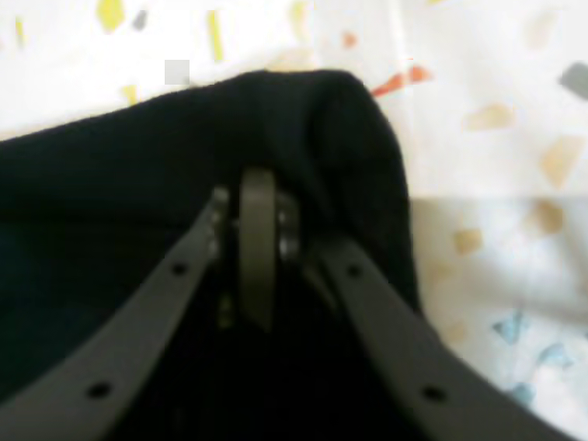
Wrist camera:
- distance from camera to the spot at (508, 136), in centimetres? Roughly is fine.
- 9 cm
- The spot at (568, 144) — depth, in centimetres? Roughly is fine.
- 9 cm
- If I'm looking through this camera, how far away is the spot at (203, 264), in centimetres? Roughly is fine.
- 9 cm
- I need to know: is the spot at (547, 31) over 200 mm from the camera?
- No
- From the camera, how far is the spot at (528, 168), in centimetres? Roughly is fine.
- 9 cm
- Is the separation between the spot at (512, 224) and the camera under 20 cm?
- Yes
